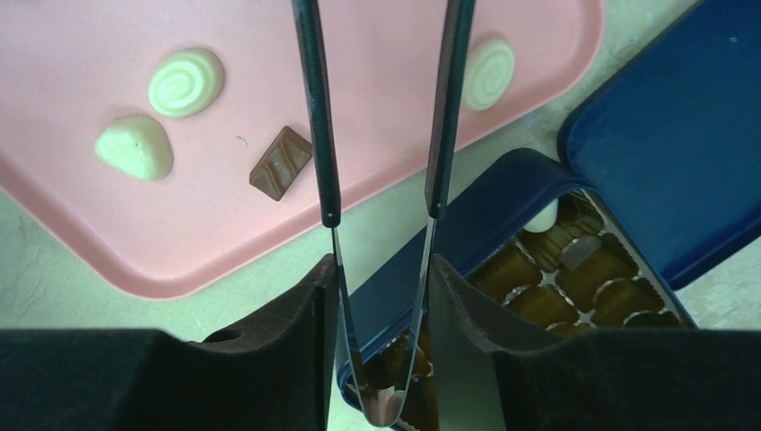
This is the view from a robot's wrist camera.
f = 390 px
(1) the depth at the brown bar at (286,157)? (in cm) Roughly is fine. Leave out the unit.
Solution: 20
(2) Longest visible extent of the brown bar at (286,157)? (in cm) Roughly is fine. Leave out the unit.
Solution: 3
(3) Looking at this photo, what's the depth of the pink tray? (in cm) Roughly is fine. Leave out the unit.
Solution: 22
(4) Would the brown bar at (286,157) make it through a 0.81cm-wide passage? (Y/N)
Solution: N
